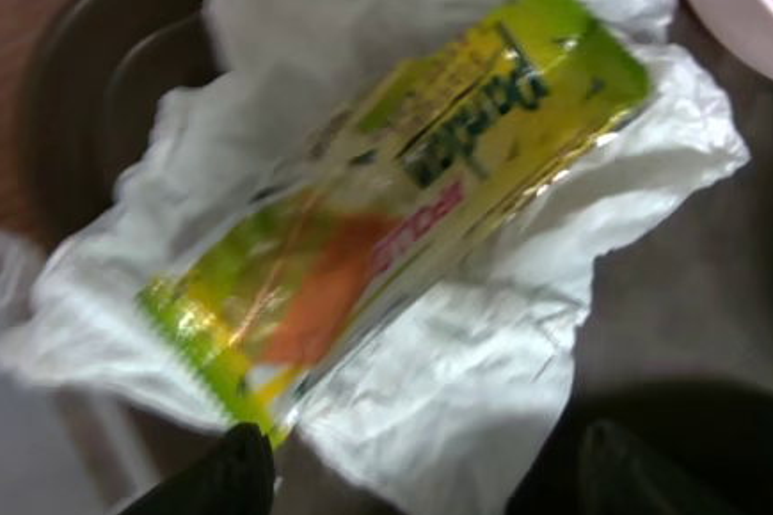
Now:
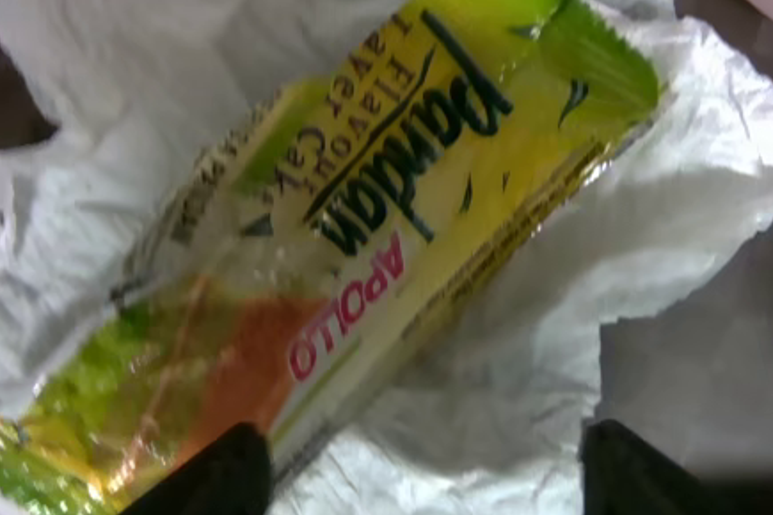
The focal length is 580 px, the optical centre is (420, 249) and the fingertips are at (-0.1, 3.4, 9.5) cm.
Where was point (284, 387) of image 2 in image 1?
[366, 278]
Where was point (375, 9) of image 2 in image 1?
[460, 17]
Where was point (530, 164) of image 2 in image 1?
[558, 130]
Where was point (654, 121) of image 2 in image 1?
[644, 110]
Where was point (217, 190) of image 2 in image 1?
[344, 128]
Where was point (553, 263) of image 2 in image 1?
[567, 200]
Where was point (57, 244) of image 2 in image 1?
[197, 165]
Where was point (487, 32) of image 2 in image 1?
[538, 40]
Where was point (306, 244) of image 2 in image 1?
[394, 175]
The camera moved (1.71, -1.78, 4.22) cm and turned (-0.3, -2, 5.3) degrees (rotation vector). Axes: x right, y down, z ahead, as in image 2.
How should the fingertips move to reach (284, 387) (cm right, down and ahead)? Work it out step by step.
Match in image 1: (366, 278)
Lens distortion: small
Corrected for the turn = (366, 278) rotated by (0.3, 2, -5.3) degrees = (389, 279)
Disparity in y = 279 - 387 = -108 px
Pixels from centre = 279 - 249 = 30 px
Depth = (focal length * move down - pixels from centre * move ahead) / disparity = (580 * (-1.78) - 30 * 4.22) / (-108) = (-1032.4 - 126.6) / (-108) = -1159 / (-108) = 10.7 cm
Right of the camera = (x - centre x) * depth / focal length = (284 - 420) * 10.7 / 580 = -2.5 cm
Down from the camera = (y - centre y) * depth / focal length = (387 - 249) * 10.7 / 580 = 2.5 cm
From the fingertips = (right, down, depth) - fingertips = (-2.5, 2.5, 10.7) - (-0.1, 3.4, 9.5) = (-2.4, -0.9, 1.2) cm
Is that point where the fingertips would close? maybe
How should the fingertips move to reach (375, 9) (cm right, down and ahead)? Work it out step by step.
Match in image 1: (460, 17)
Lens distortion: small
Corrected for the turn = (460, 17) rotated by (0.3, 2, -5.3) degrees = (459, 9)
Disparity in x = 459 - 375 = 84 px
Pixels from centre = 459 - 420 = 39 px
Depth = (focal length * move right - pixels from centre * move ahead) / disparity = (580 * 1.71 - 39 * 4.22) / 84 = (991.8 - 164.58) / 84 = 827.22 / 84 = 9.8 cm
Right of the camera = (x - centre x) * depth / focal length = (375 - 420) * 9.8 / 580 = -0.8 cm
Down from the camera = (y - centre y) * depth / focal length = (9 - 249) * 9.8 / 580 = -4.1 cm
From the fingertips = (right, down, depth) - fingertips = (-0.8, -4.1, 9.8) - (-0.1, 3.4, 9.5) = (-0.7, -7.5, 0.3) cm
Is that point where the fingertips would close? no
